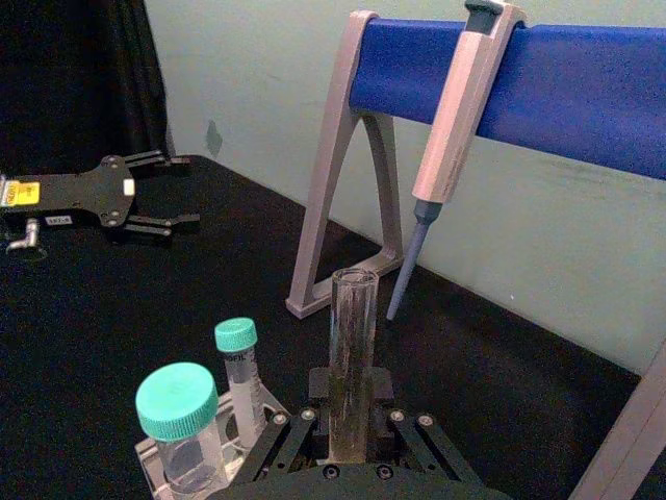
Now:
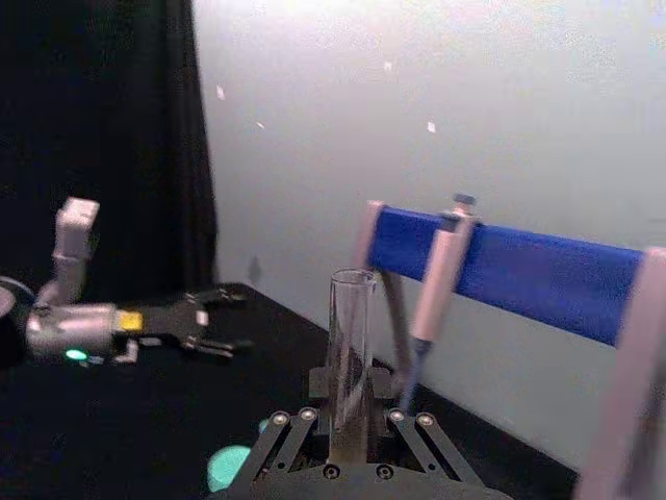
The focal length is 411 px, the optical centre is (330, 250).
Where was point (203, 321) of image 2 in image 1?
[130, 191]
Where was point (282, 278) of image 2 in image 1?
[245, 146]
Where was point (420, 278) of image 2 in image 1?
[428, 118]
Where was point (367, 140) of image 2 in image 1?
out of view
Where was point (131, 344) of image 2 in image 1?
[32, 224]
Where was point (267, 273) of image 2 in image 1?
[228, 140]
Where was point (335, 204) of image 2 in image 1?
[304, 40]
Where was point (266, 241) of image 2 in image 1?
[223, 100]
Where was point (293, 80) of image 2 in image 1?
out of view
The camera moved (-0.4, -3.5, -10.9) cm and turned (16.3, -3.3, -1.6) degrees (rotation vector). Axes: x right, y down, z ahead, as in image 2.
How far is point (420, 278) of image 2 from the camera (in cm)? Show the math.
In image 1: (428, 118)
Lens distortion: small
With the camera's turn undone = (428, 118) rotated by (-16.3, 3.3, 1.6) degrees = (450, 241)
Disparity in y = 241 - 278 = -37 px
Pixels from centre = 241 - 250 = -9 px
Depth = (focal length × move down - pixels from centre × move ahead) / disparity = (411 × (-3.5) - (-9) × (-10.9)) / (-37) = (-1438.5 - 98.1) / (-37) = -1536.6 / (-37) = 41.5 cm
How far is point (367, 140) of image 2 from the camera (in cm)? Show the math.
In image 1: out of view, so can't triangulate
Depth by eye ≈ 61.2 cm
